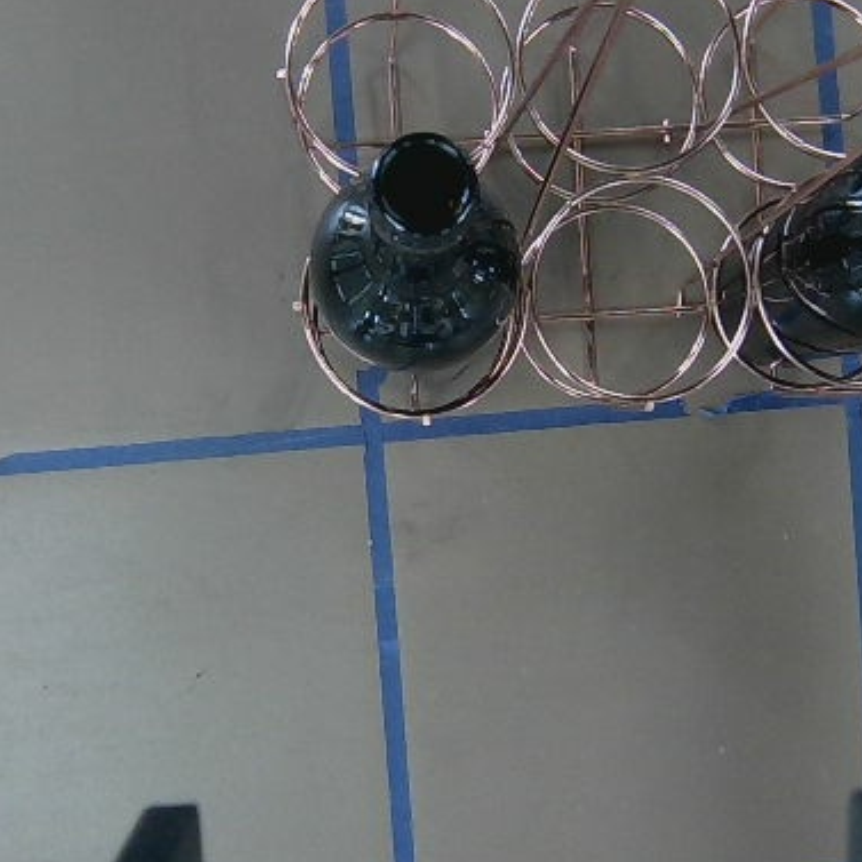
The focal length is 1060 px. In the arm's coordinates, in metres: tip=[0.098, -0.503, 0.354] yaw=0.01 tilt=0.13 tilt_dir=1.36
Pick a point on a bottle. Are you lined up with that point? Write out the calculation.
Bottle: at (431, 309)
Going straight down, the gripper lands at: (447, 576)
Gap right in the image ≈ -0.009 m
Gap up in the image ≈ 0.103 m
Image right, in the arm's axes = (cos(yaw), sin(yaw)) = (cos(0.01), sin(0.01)) = (1.000, 0.010)
Image up, in the arm's axes = (-sin(yaw), cos(yaw)) = (-0.010, 1.000)
Move = gap right × image right + gap up × image up = -0.009 × (1.000, 0.010) + 0.103 × (-0.010, 1.000) = (-0.010, 0.103) m
Target = tip + move = (0.098, -0.503) + (-0.010, 0.103) = (0.088, -0.400) m
Length of the move = √((-0.010)² + 0.103²) = 0.103 m
Lined up (within 0.02 m)? 0.103 ≥ 0.02, so no
